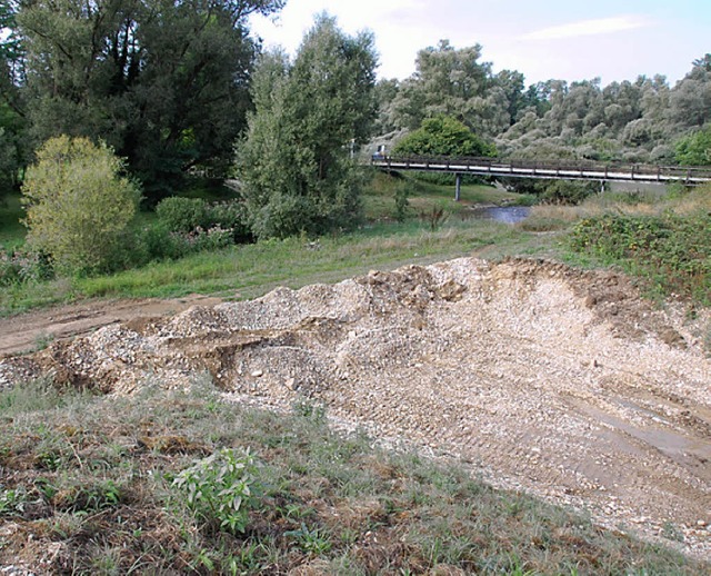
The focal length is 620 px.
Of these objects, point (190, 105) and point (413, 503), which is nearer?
point (413, 503)

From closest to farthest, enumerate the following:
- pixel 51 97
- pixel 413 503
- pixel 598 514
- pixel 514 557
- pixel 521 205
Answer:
pixel 514 557 < pixel 413 503 < pixel 598 514 < pixel 51 97 < pixel 521 205

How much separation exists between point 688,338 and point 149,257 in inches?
536

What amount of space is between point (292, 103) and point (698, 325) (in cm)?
1521

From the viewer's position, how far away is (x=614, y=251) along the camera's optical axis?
14852 millimetres

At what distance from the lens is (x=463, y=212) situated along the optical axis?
36.8 m

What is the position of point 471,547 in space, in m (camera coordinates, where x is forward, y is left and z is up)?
(4.27, -0.80, -1.79)

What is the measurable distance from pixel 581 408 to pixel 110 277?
11132mm

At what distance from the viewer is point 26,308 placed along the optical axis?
1271 cm

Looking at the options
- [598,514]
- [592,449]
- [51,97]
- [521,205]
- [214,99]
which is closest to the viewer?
[598,514]

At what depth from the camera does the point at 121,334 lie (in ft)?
33.7

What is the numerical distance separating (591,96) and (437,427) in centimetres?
6670

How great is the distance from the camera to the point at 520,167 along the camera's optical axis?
39719 millimetres

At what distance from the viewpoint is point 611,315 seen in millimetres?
12500

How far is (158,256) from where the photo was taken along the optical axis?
18.1 meters

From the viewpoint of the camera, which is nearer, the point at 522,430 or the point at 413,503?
the point at 413,503

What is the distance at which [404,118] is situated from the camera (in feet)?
181

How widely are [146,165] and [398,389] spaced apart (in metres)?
23.1

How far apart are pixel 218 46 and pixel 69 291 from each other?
19.0m

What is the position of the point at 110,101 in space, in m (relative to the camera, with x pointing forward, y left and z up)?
(26.75, 10.62, 8.06)

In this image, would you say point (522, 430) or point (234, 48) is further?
point (234, 48)

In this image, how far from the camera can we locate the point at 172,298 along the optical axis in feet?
45.4

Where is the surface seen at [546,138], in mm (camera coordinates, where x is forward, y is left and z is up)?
(58531, -18067, 14169)
